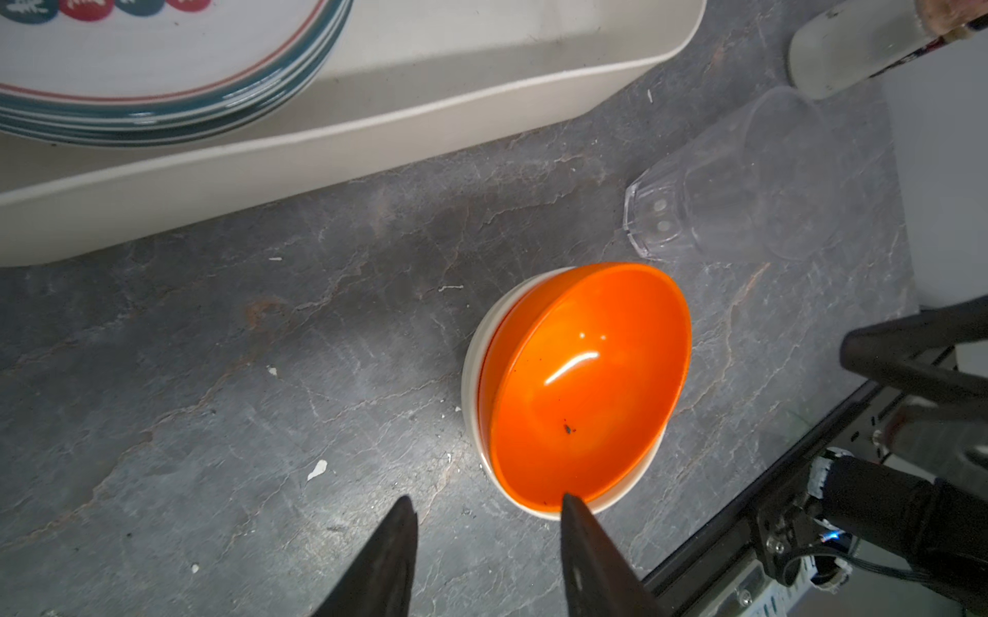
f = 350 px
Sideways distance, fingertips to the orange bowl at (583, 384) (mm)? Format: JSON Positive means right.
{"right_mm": 54}
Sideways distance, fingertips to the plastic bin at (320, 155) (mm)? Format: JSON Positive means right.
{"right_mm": -61}
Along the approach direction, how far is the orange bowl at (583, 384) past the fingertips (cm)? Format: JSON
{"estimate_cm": 9.5}
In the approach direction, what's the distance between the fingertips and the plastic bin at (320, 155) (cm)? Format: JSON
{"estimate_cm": 7.8}
